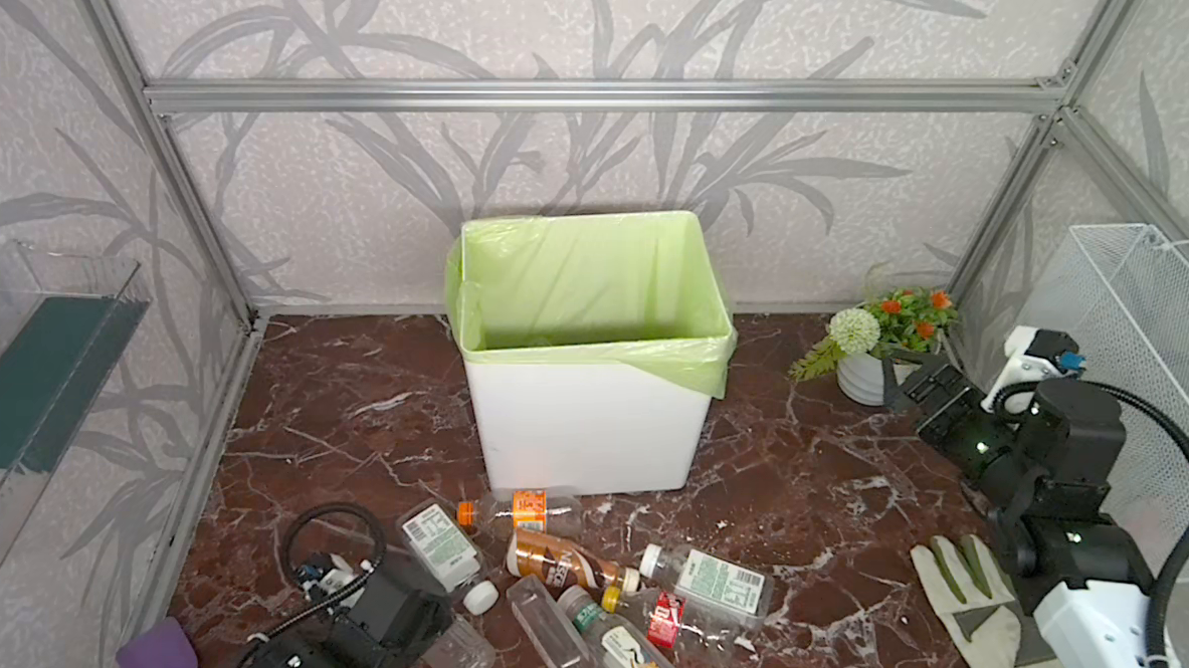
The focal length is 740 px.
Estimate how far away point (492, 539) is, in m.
0.976
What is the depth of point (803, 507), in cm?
100.7
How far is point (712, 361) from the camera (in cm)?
78.5
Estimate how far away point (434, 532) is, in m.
0.936
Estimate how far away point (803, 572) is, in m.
0.949
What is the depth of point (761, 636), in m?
0.892
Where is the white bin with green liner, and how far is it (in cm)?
(598, 347), 76.8 cm
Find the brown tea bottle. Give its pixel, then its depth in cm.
(531, 553), 89.4 cm
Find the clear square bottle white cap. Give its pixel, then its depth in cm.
(557, 642), 81.4 cm
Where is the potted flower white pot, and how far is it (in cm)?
(863, 346), 100.3 cm
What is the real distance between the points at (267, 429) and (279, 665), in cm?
59.9
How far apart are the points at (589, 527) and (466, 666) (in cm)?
25.3
